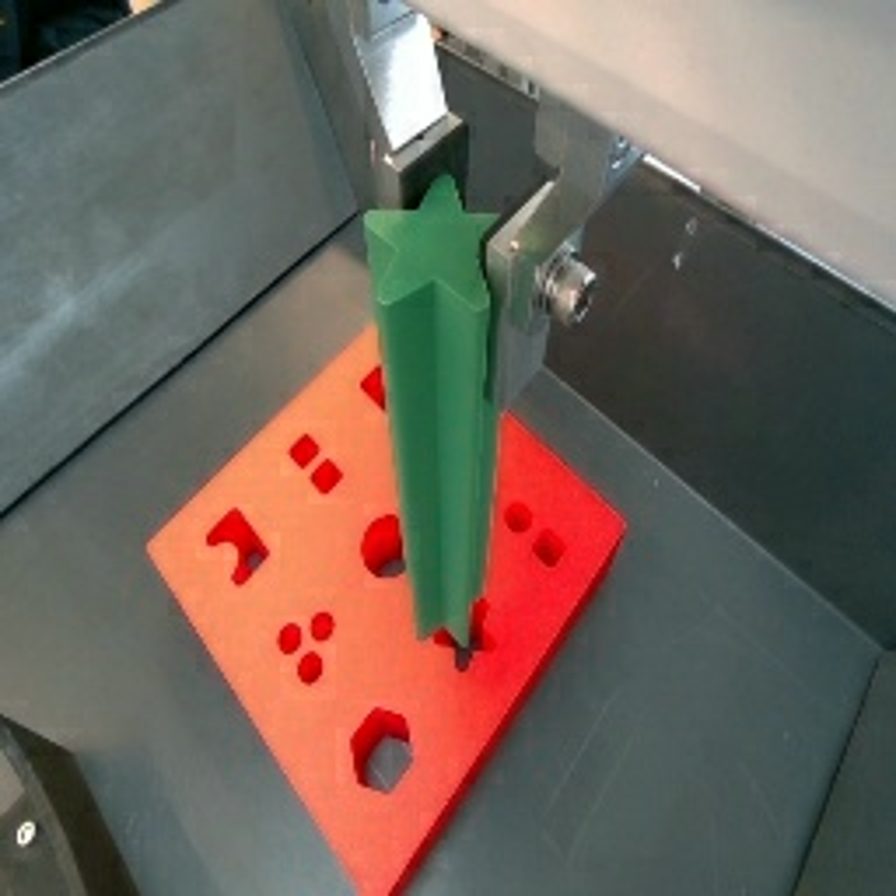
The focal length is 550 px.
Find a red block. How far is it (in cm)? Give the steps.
Pixel: (288, 565)
Opposite edges: (238, 454), (506, 721)
Span in the image = sqrt((506 - 238)**2 + (721 - 454)**2) = 378 px
Actual span ~ 23.0 cm
Depth = focal length * actual span / span in the image = 550 * 23.0 / 378 = 33.5 cm
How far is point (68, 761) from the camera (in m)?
0.343
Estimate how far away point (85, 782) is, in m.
0.345
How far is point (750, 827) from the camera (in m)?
0.327
